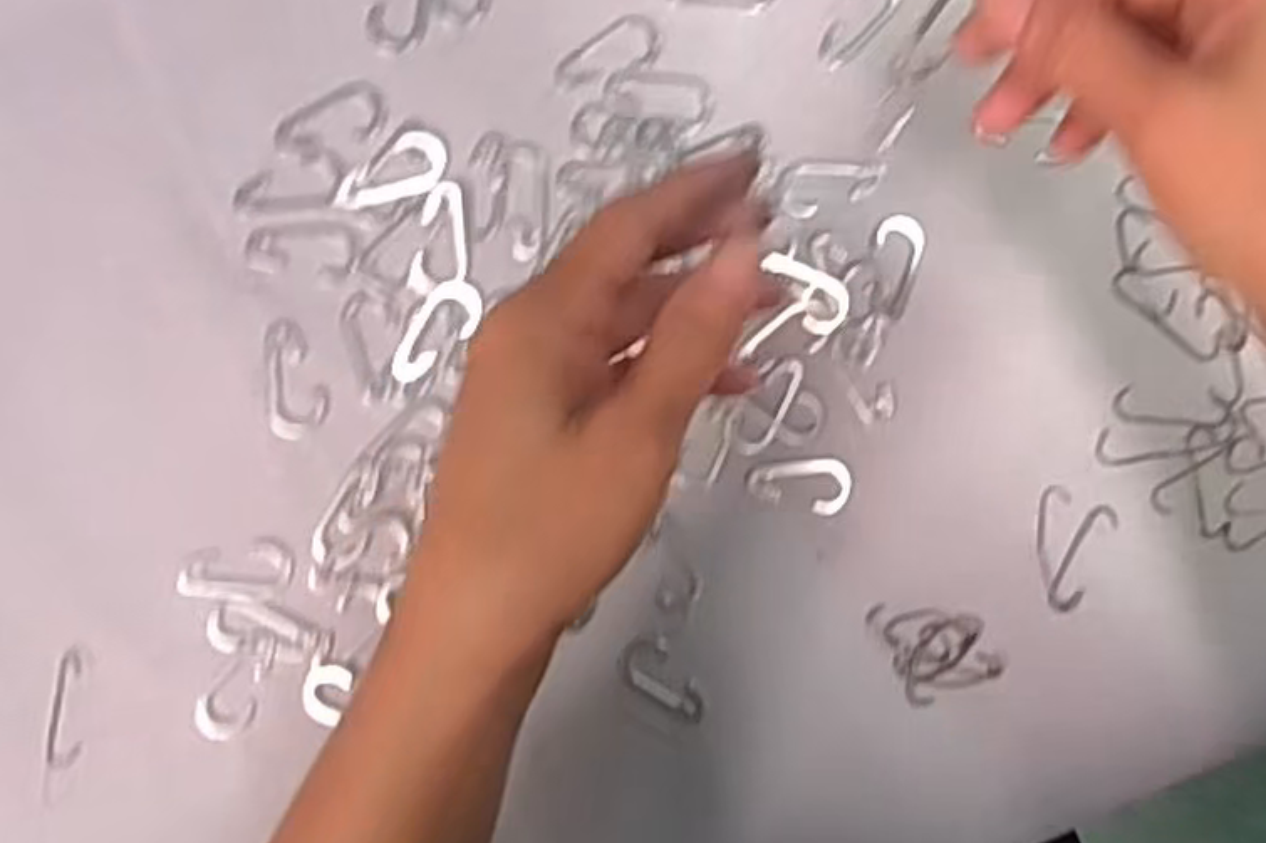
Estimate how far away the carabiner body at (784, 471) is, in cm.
40.3
